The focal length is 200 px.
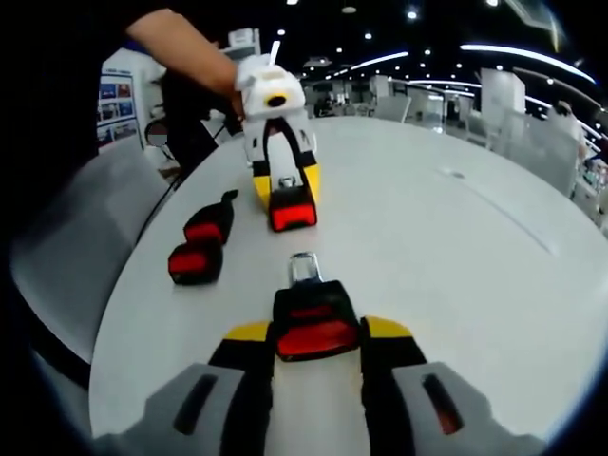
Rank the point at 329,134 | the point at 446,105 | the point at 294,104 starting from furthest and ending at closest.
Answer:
the point at 446,105
the point at 329,134
the point at 294,104

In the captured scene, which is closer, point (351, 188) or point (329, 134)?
point (351, 188)

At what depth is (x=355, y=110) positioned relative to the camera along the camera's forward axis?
4165 millimetres

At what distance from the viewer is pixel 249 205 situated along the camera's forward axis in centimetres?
28.5

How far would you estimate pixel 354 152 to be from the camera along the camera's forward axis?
0.467 m

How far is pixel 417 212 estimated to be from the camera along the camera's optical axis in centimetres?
23.3

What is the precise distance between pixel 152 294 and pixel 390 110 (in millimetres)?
1670

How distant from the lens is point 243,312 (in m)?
0.142

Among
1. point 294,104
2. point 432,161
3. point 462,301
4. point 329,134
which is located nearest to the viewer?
point 462,301

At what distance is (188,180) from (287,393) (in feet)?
1.793

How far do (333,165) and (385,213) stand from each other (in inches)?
7.84

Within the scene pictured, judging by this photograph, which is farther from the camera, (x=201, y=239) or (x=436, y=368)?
(x=201, y=239)

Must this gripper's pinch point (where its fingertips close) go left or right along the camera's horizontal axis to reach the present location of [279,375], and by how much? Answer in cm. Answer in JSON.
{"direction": "left", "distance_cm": 2.3}

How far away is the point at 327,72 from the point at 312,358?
648.5cm

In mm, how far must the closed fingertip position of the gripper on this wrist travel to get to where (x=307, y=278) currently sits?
37

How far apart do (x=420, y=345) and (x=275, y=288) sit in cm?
12.1

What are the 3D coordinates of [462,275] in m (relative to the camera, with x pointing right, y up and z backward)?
(0.142, -0.040, -0.145)

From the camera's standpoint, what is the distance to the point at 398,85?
4068mm

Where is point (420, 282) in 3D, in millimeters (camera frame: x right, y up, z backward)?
(93, -43, -148)

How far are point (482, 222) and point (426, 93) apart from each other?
237.85 inches

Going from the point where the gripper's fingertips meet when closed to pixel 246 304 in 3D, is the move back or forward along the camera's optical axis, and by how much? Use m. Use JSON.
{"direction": "forward", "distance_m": 0.023}

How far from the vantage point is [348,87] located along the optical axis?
15.319 ft

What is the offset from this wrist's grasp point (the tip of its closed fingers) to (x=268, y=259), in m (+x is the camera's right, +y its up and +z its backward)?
(-0.044, 0.035, -0.064)

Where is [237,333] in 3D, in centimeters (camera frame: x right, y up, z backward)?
(-3.6, -5.0, -8.5)

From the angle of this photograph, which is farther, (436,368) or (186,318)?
(186,318)

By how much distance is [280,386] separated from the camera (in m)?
0.095

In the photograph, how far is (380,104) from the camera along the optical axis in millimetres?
1407
